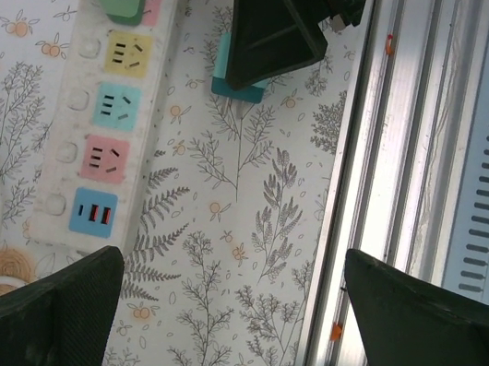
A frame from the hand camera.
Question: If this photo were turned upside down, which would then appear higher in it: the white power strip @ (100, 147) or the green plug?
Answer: The white power strip.

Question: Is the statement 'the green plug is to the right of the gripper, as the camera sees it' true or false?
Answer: False.

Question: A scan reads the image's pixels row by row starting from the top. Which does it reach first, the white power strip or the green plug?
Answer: The green plug.

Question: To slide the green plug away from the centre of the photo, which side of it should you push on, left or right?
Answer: Right.

